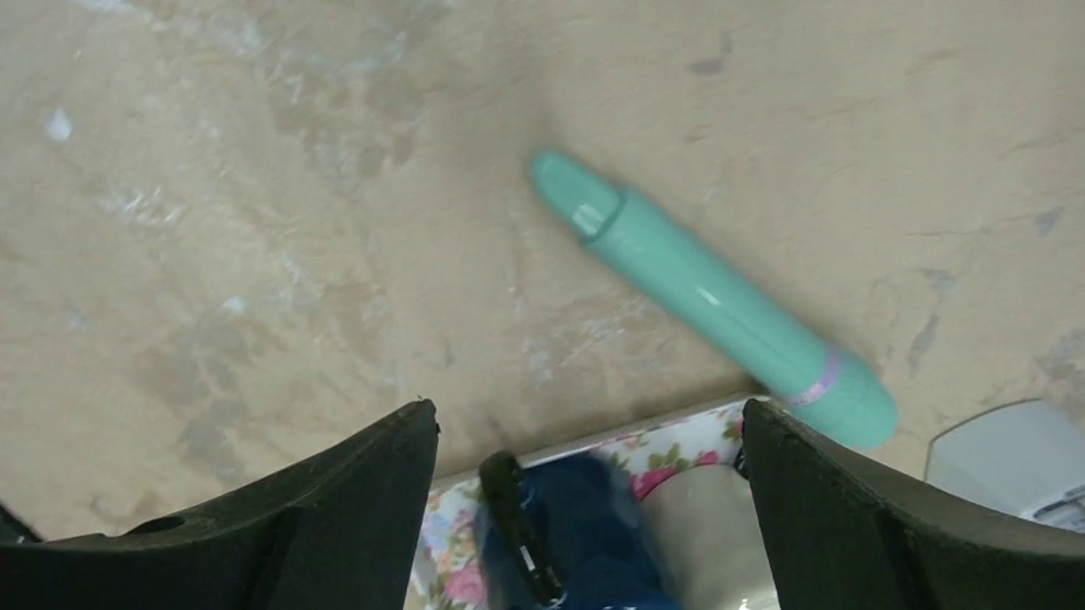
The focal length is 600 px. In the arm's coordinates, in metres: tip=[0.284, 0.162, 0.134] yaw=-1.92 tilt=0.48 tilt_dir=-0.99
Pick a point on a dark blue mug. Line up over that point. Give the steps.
Dark blue mug: pixel (581, 591)
Going straight down, the gripper lands at: (500, 281)
Gap right in the image ≈ 0.013 m
Gap up in the image ≈ -0.108 m
Image right, in the arm's axes = (cos(yaw), sin(yaw)) = (cos(-1.92), sin(-1.92)) = (-0.342, -0.940)
Image up, in the arm's axes = (-sin(yaw), cos(yaw)) = (0.940, -0.342)
Move = gap right × image right + gap up × image up = 0.013 × (-0.342, -0.940) + (-0.108) × (0.940, -0.342) = (-0.106, 0.025) m
Target = tip + move = (0.284, 0.162) + (-0.106, 0.025) = (0.178, 0.187) m
Length of the move = √((-0.106)² + 0.025²) = 0.109 m
Already lined up (within 0.02 m)? 0.109 ≥ 0.02, so no
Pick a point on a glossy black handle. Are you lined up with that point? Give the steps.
Glossy black handle: pixel (499, 470)
Going straight down, the gripper lands at: (500, 281)
Gap right in the image ≈ -0.010 m
Gap up in the image ≈ -0.077 m
Image right, in the arm's axes = (cos(yaw), sin(yaw)) = (cos(-1.92), sin(-1.92)) = (-0.342, -0.940)
Image up, in the arm's axes = (-sin(yaw), cos(yaw)) = (0.940, -0.342)
Move = gap right × image right + gap up × image up = -0.010 × (-0.342, -0.940) + (-0.077) × (0.940, -0.342) = (-0.069, 0.036) m
Target = tip + move = (0.284, 0.162) + (-0.069, 0.036) = (0.215, 0.198) m
Length of the move = √((-0.069)² + 0.036²) = 0.078 m
Lined up (within 0.02 m)? 0.078 ≥ 0.02, so no
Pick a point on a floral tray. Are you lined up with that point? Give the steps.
Floral tray: pixel (682, 440)
Going straight down, the gripper lands at: (500, 281)
Gap right in the image ≈ 0.094 m
Gap up in the image ≈ -0.102 m
Image right, in the arm's axes = (cos(yaw), sin(yaw)) = (cos(-1.92), sin(-1.92)) = (-0.342, -0.940)
Image up, in the arm's axes = (-sin(yaw), cos(yaw)) = (0.940, -0.342)
Move = gap right × image right + gap up × image up = 0.094 × (-0.342, -0.940) + (-0.102) × (0.940, -0.342) = (-0.128, -0.053) m
Target = tip + move = (0.284, 0.162) + (-0.128, -0.053) = (0.156, 0.109) m
Length of the move = √((-0.128)² + (-0.053)²) = 0.139 m
Lined up (within 0.02 m)? 0.139 ≥ 0.02, so no
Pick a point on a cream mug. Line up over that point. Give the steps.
Cream mug: pixel (697, 507)
Going straight down, the gripper lands at: (500, 281)
Gap right in the image ≈ 0.092 m
Gap up in the image ≈ -0.128 m
Image right, in the arm's axes = (cos(yaw), sin(yaw)) = (cos(-1.92), sin(-1.92)) = (-0.342, -0.940)
Image up, in the arm's axes = (-sin(yaw), cos(yaw)) = (0.940, -0.342)
Move = gap right × image right + gap up × image up = 0.092 × (-0.342, -0.940) + (-0.128) × (0.940, -0.342) = (-0.152, -0.043) m
Target = tip + move = (0.284, 0.162) + (-0.152, -0.043) = (0.132, 0.119) m
Length of the move = √((-0.152)² + (-0.043)²) = 0.158 m
Already lined up (within 0.02 m)? 0.158 ≥ 0.02, so no
